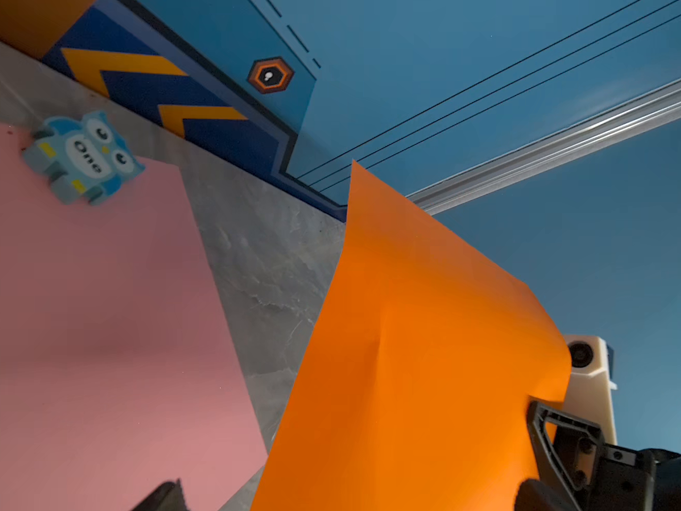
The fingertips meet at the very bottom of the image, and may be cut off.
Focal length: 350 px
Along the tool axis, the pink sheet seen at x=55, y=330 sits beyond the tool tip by 12.8 cm.
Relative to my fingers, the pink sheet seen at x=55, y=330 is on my left.
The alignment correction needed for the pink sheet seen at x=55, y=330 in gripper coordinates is 19.0 cm left and 2.7 cm down.
